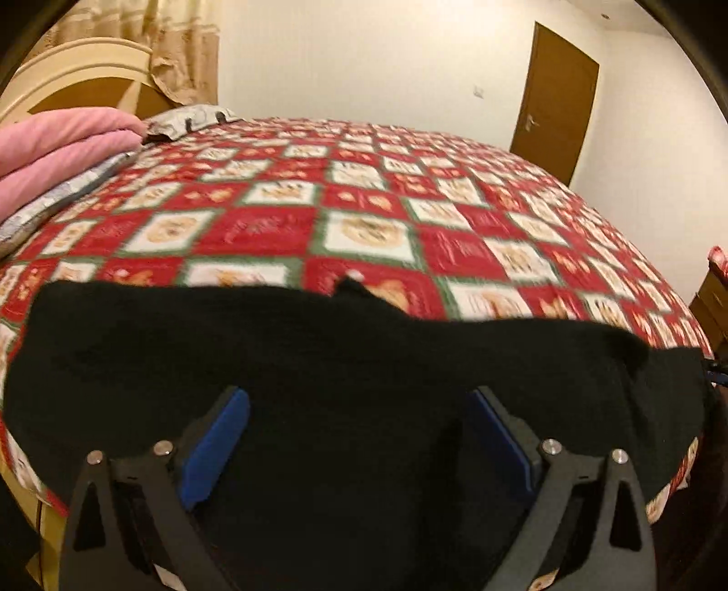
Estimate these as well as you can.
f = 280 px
Prompt: I need to know: is the bed at (x=364, y=214) nearer the camera than the surface at (x=440, y=259) is? Reply YES or NO.
Response: NO

Prompt: Tell me the distance from the viewpoint to the surface at (x=309, y=334). Give it in cm.
Response: approximately 12.7 cm

Prompt: I'd like the distance from the camera to the surface at (x=262, y=374). Give it in cm.
Response: approximately 11.3 cm

Prompt: Q: distance between the bed at (x=364, y=214) and the surface at (x=440, y=259)? Give it in cm.
Response: approximately 9.3 cm

